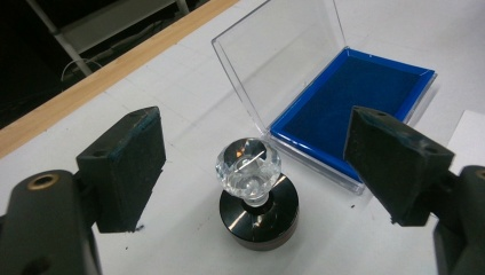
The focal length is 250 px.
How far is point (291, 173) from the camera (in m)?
0.198
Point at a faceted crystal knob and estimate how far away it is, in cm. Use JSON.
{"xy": [248, 165], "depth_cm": 12.5}
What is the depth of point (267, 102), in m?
0.217
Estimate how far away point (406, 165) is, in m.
0.074
